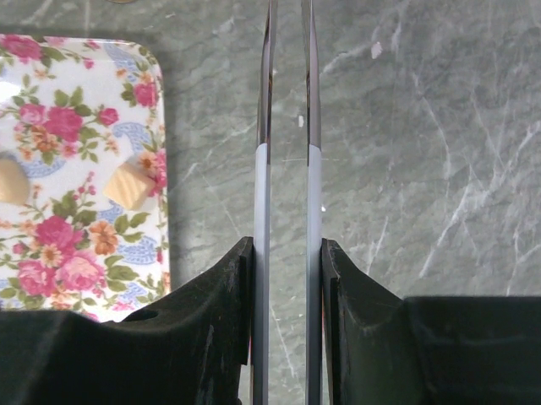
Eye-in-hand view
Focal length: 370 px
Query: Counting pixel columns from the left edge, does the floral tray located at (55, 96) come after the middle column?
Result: No.
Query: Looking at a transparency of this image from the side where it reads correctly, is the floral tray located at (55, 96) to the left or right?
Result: Left.
